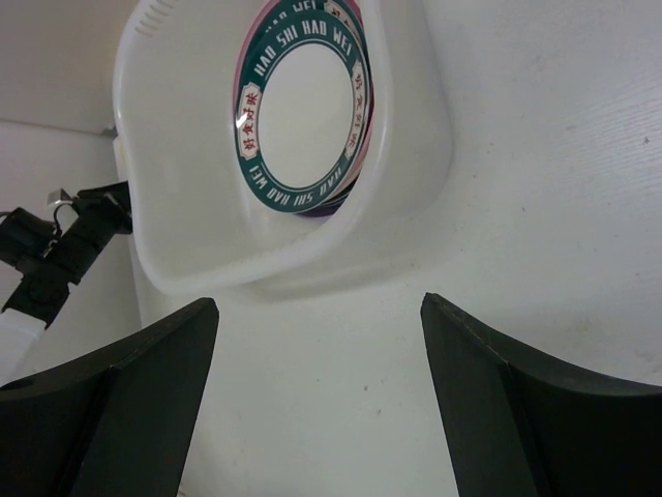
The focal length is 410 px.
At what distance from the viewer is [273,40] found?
400mm

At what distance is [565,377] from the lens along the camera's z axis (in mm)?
73

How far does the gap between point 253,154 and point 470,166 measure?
223 mm

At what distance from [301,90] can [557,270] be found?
277 mm

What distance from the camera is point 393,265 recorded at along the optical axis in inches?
15.67

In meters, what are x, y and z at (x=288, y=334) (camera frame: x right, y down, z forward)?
(-0.056, 0.103, 0.506)

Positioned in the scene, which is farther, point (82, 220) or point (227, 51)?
point (82, 220)

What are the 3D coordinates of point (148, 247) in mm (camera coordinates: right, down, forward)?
(-196, -4, 433)

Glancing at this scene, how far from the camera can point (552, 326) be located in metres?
0.309

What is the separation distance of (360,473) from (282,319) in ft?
0.640

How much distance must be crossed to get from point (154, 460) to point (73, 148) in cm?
91.7

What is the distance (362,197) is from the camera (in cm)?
23.8

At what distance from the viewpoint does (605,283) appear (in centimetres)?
28.4

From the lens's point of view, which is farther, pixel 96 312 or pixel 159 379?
pixel 96 312

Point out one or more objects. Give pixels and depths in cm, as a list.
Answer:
- plastic bin (402, 155): 25.3 cm

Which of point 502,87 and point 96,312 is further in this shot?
point 96,312

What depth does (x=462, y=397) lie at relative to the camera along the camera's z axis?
0.338 ft

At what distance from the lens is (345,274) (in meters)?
0.438
